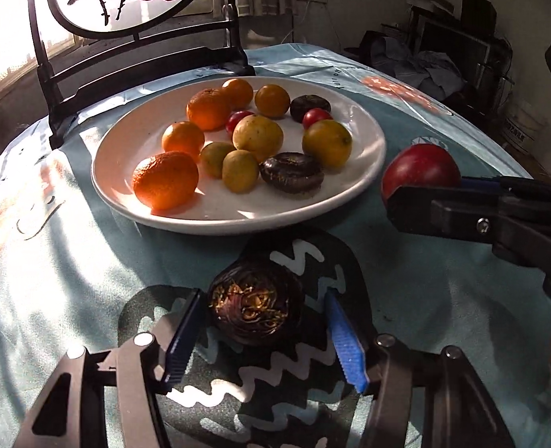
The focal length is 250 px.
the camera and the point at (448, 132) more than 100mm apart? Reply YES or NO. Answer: YES
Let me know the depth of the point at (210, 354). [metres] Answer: It's about 0.108m away.
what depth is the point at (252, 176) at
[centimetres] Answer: It's roughly 16.0cm from the lens.
